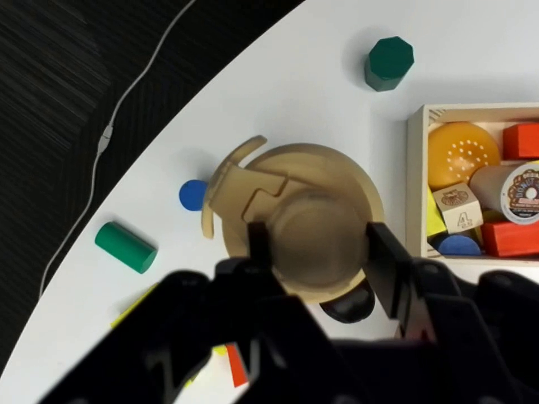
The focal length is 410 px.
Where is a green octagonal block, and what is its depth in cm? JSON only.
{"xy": [389, 62], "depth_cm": 36.3}
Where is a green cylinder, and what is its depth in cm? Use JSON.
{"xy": [125, 247], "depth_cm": 41.1}
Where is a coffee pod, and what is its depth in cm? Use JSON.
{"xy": [528, 193], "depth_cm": 32.6}
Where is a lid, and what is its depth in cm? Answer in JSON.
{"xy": [318, 236], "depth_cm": 15.9}
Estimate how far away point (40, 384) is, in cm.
44.9
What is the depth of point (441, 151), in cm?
36.9
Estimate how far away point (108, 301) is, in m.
0.435
